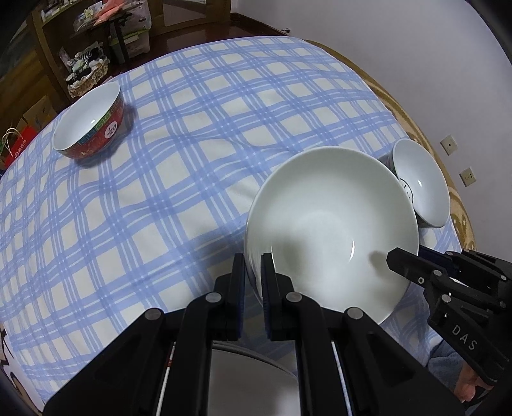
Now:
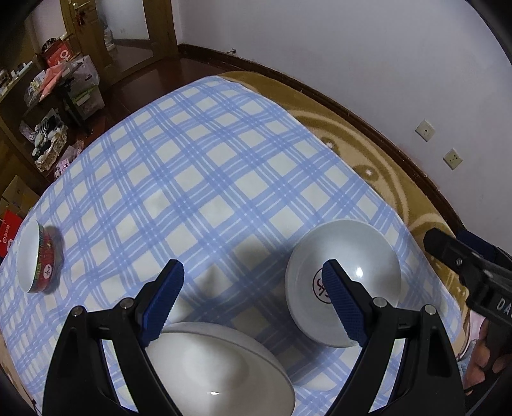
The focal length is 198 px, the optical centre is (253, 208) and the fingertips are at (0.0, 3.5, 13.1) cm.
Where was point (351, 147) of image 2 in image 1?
[403, 119]
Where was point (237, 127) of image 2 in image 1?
[312, 73]
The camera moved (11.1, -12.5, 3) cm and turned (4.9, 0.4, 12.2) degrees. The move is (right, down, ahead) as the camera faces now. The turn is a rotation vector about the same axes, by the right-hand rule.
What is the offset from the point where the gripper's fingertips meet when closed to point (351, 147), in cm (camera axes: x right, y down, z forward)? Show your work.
In image 1: (403, 119)
Lens distortion: too large to triangulate
Estimated depth ≈ 28.6 cm
Right of the camera ≈ 16.1 cm
Down from the camera ≈ -10.0 cm
Offset = (right, down, depth) - fingertips = (16.1, -10.0, 28.6) - (0.0, 3.5, 13.1) = (16.1, -13.5, 15.5) cm
Is that point where the fingertips would close? no
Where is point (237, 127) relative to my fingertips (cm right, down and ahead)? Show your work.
In image 1: (312, 73)
Lens distortion: too large to triangulate
Estimated depth ≈ 26.8 cm
Right of the camera ≈ -2.4 cm
Down from the camera ≈ -11.6 cm
Offset = (right, down, depth) - fingertips = (-2.4, -11.6, 26.8) - (0.0, 3.5, 13.1) = (-2.4, -15.1, 13.7) cm
Is that point where the fingertips would close? no
